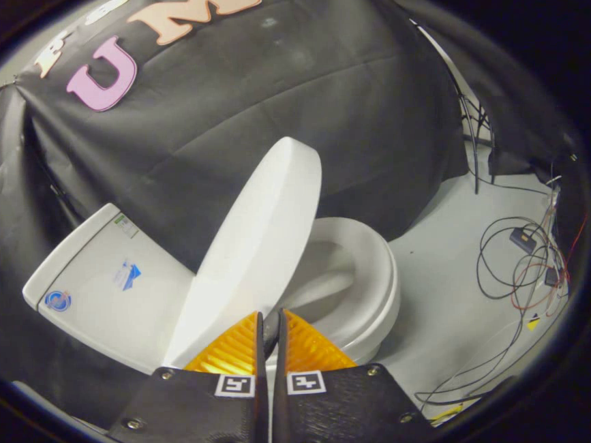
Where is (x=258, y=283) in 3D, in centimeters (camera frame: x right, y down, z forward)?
(-2.2, 4.4, 13.4)

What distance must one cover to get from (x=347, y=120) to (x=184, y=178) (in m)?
0.592

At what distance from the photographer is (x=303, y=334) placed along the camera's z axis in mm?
107

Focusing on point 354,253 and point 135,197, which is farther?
point 135,197

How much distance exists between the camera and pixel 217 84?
53.4 centimetres

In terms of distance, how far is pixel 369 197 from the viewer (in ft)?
2.492

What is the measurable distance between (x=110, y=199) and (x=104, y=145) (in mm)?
276

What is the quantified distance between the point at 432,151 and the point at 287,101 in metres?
0.552

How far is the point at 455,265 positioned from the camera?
0.584m

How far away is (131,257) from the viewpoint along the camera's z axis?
43.6 cm

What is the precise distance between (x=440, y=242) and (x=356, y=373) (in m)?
0.815

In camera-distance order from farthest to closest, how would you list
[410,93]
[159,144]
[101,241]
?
[159,144]
[410,93]
[101,241]

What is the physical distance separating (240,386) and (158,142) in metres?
0.833

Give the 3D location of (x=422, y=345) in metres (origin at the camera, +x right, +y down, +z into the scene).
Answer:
(0.339, 0.347, 0.413)

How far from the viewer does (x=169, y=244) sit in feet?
2.930

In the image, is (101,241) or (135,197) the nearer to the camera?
(101,241)

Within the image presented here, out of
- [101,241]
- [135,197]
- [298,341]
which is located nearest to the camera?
[298,341]

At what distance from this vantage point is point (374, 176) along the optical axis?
715 millimetres

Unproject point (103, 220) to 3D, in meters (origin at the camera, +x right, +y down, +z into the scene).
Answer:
(-0.474, -0.009, 0.406)

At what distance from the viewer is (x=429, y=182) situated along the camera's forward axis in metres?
0.760

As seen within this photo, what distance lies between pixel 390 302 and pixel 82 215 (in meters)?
1.085

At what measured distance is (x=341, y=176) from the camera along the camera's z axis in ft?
2.341

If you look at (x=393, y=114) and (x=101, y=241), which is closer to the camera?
(x=101, y=241)
